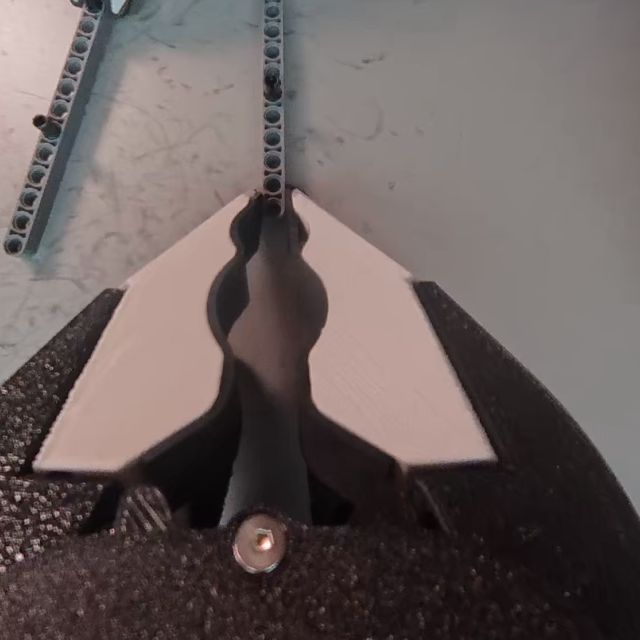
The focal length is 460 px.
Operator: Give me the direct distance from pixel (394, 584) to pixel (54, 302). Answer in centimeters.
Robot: 13.8 cm
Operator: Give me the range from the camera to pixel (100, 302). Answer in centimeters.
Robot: 8.9 cm
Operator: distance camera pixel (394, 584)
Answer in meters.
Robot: 0.055 m
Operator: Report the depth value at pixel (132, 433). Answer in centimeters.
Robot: 6.9 cm
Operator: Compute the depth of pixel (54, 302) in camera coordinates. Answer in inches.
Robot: 5.8 in
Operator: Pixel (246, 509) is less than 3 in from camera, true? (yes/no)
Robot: No
